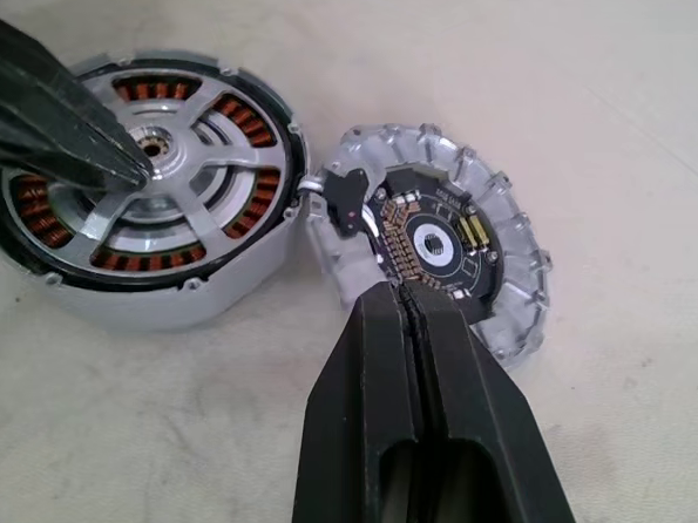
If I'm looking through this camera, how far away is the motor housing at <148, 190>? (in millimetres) 137
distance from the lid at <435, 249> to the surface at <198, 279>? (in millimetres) 76
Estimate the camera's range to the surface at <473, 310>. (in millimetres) 149
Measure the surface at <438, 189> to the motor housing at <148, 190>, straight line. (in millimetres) 96
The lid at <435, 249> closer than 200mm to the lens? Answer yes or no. yes
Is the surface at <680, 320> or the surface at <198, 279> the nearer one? surface at <198, 279>
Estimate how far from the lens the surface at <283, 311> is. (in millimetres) 156
